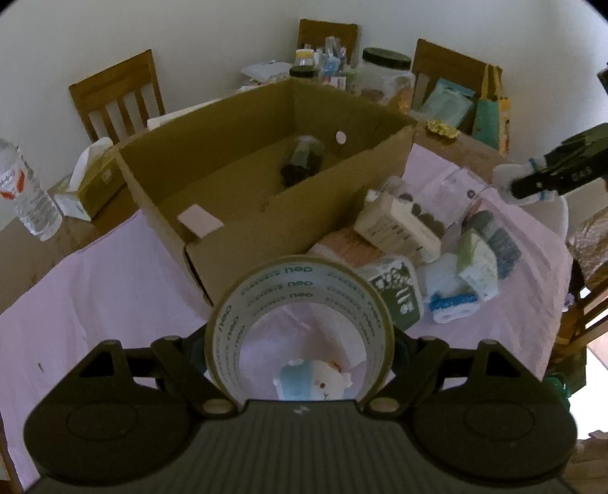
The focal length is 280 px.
Prompt: Find the distance between point (360, 355) and point (175, 144). Report lengths in millimetres. Tell me briefly.
Response: About 318 mm.

Prompt: Let me know the depth of point (182, 99). Report lengths in millimetres. Tell me briefly.
Response: 1111 mm, roughly.

Prompt: Which is the far one, point (287, 231) or point (360, 355)? Answer in a sentence.
Response: My answer is point (287, 231).

Prompt: Tell me the distance from the viewpoint to point (175, 144). Report lengths in millimetres. Tell me briefly.
Response: Estimated at 316 mm.

Prompt: How far from point (287, 231) is point (182, 99)? Report lengths in millimetres. Tell me briefly.
Response: Roughly 1266 mm in a straight line.

